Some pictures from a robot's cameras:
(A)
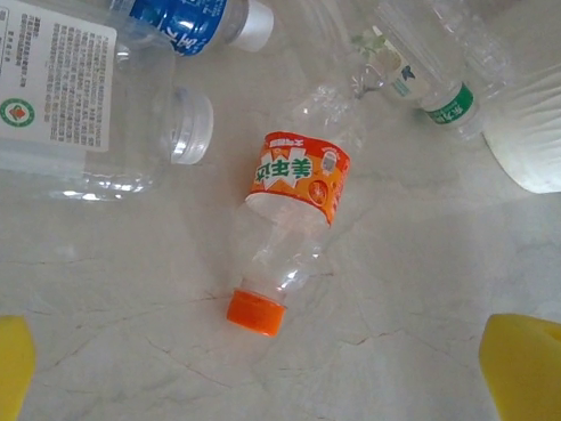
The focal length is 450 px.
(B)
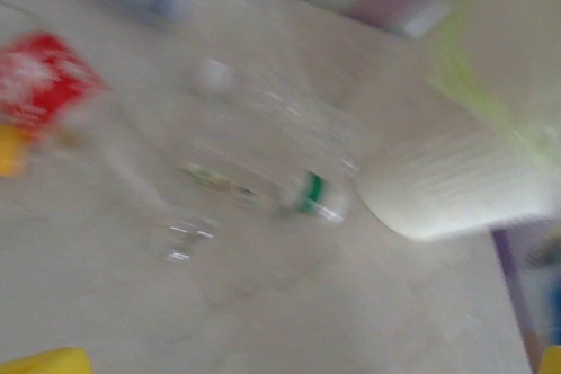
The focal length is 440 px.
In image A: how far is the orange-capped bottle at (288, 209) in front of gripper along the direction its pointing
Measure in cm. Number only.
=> 14.3
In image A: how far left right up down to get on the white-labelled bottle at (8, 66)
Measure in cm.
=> left by 9.8, then up by 3.2
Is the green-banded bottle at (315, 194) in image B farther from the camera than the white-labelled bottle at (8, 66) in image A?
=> Yes.
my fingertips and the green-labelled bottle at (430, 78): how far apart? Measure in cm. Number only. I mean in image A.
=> 32.5
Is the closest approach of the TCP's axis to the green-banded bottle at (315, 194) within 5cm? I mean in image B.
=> No.
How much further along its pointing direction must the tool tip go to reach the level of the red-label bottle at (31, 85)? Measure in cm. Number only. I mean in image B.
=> 19.4
